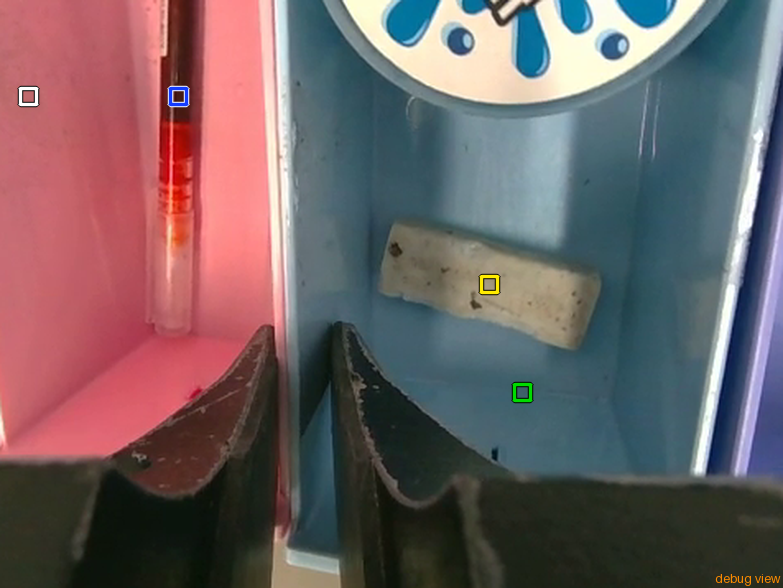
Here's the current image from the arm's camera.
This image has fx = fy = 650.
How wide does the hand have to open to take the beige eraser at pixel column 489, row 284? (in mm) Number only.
21
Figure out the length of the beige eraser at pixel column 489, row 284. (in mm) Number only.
56
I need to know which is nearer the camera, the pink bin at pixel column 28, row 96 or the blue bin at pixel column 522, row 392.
pink bin
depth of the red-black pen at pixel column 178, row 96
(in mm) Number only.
178
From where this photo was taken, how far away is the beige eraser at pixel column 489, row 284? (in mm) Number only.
171
